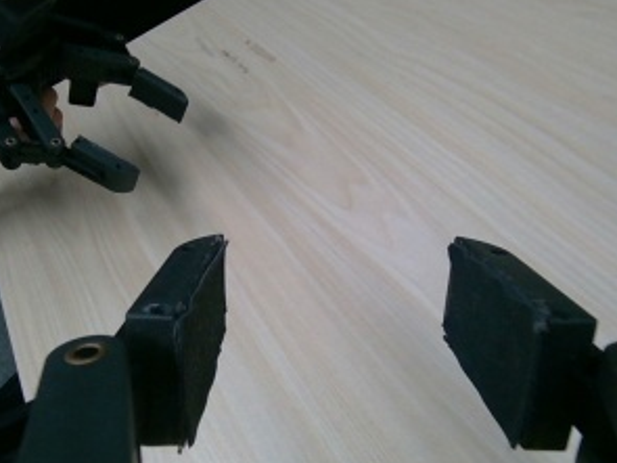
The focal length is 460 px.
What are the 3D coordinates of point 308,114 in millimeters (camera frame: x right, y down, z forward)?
(0, -93, 363)

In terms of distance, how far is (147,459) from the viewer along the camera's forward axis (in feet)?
0.781

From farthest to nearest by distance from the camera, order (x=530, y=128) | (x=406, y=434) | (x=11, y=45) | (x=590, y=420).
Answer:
(x=530, y=128)
(x=11, y=45)
(x=406, y=434)
(x=590, y=420)

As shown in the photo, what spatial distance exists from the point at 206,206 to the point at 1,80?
14.6cm

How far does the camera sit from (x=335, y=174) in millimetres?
322

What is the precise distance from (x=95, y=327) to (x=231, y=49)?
29.0 cm

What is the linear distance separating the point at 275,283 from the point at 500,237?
0.137 meters

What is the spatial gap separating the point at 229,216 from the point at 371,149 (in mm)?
112

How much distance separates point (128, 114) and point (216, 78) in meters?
0.089

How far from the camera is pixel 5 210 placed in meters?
0.380

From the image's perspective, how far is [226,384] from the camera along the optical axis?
253mm

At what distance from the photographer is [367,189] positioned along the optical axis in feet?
1.013

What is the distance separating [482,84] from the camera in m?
0.340

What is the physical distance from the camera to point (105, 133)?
1.344ft

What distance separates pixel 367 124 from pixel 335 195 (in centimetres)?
6.8

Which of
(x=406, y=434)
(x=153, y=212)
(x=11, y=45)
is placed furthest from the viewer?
(x=153, y=212)

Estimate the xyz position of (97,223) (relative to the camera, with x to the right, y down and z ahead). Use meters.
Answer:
(-0.164, -0.006, 0.347)

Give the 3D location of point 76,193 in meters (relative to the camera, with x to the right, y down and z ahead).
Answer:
(-0.194, -0.031, 0.372)

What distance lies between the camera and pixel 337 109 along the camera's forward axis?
35.9cm

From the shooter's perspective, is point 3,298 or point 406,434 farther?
point 3,298

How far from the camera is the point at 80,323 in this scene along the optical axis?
29.7cm

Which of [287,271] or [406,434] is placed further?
[287,271]

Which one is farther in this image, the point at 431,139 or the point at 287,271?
the point at 431,139
